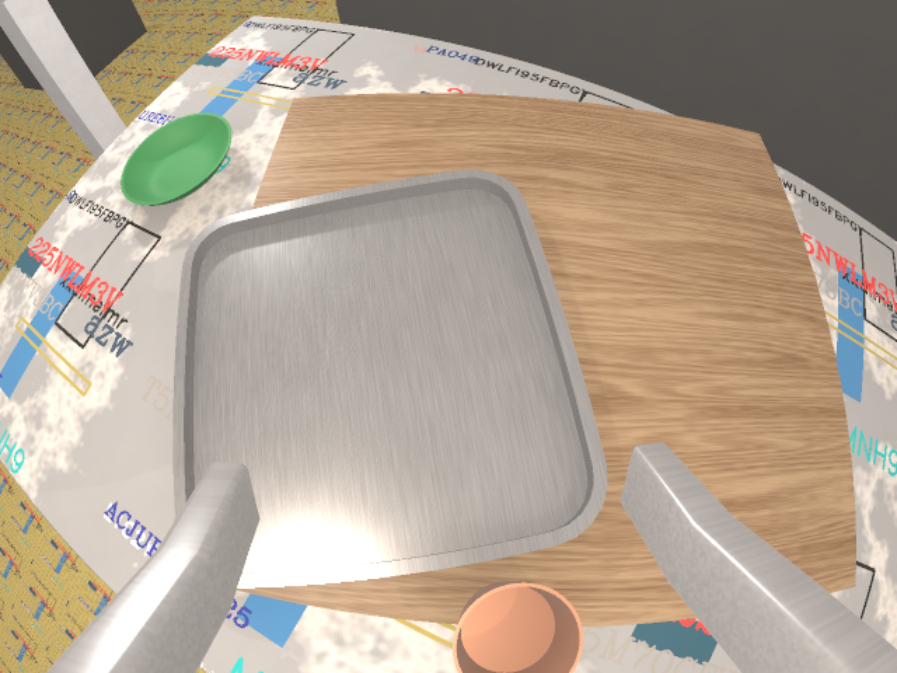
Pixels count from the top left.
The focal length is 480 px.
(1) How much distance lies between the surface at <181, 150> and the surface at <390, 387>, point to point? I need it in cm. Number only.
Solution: 30
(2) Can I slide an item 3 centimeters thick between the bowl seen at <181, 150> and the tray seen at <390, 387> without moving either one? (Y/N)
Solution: Y
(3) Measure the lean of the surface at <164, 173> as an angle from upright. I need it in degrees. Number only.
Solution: 89
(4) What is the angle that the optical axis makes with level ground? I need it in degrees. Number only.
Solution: 66
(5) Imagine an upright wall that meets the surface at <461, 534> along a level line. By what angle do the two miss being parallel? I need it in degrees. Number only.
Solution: 90
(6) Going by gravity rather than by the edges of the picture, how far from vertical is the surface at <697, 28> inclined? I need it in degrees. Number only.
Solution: 0
